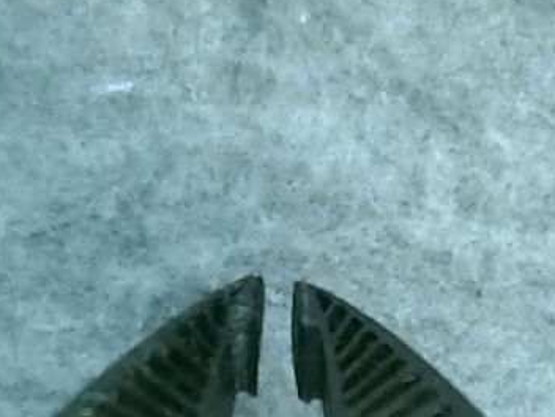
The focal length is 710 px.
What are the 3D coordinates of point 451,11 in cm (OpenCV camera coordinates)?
(3.5, -3.9, 13.8)

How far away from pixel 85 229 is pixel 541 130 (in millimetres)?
89

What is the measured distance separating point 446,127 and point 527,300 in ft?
0.120

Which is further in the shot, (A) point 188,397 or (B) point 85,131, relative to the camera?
(B) point 85,131

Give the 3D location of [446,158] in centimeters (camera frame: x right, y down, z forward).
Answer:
(3.3, -1.0, 13.6)

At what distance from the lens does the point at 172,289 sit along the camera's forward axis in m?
0.132

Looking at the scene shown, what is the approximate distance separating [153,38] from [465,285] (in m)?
0.076

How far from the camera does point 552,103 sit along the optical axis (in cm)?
13.7

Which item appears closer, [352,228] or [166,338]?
[166,338]

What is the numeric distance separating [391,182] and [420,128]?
0.012m

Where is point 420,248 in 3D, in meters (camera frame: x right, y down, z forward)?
(0.027, 0.008, 0.134)

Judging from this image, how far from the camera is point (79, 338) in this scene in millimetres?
131

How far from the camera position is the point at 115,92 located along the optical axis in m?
0.135

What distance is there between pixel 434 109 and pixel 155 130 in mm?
54

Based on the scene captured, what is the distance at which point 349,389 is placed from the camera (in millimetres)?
100

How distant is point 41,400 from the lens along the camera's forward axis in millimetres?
130

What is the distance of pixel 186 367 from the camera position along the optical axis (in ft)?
0.337

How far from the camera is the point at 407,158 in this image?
0.135 meters

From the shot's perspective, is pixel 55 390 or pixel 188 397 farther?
pixel 55 390

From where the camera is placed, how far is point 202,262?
13.2 cm
